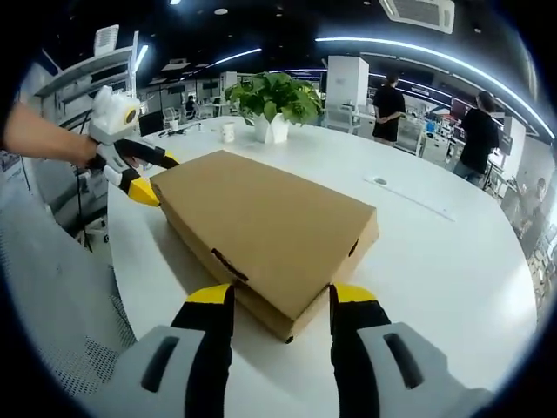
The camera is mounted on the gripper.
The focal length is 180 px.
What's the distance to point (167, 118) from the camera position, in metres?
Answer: 4.523 metres
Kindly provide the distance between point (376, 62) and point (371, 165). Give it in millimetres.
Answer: 5792 millimetres
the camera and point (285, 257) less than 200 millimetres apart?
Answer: yes
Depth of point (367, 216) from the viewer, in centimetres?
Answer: 16.1 centimetres
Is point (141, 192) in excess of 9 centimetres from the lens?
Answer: yes
